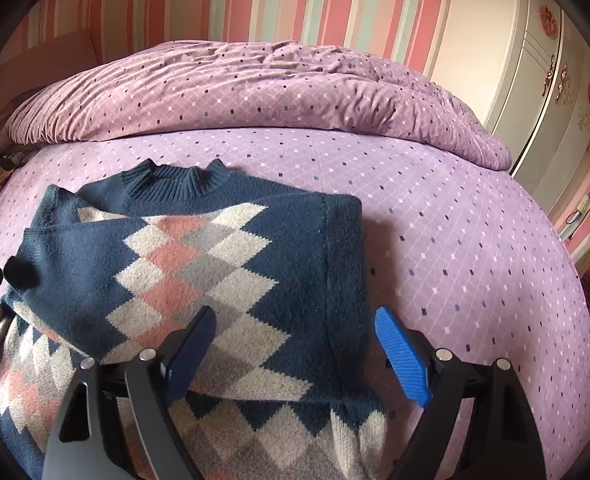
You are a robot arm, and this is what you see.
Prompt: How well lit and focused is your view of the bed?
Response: The view is evenly lit and mostly sharp, with the knit pattern clearly visible.

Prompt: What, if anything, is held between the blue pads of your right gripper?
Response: Nothing; only one blue pad is clearly seen there.

Prompt: Tell me the distance from the viewpoint to the rumpled duvet at (x=255, y=90).
Response: 392 mm

Prompt: What's the depth of the purple dotted bedspread at (x=446, y=228) in this frame?
Response: 303 mm

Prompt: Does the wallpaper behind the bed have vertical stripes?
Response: Yes, the wallpaper has vertical stripes.

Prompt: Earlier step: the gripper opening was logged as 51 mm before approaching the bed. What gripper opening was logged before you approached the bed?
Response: 51 mm

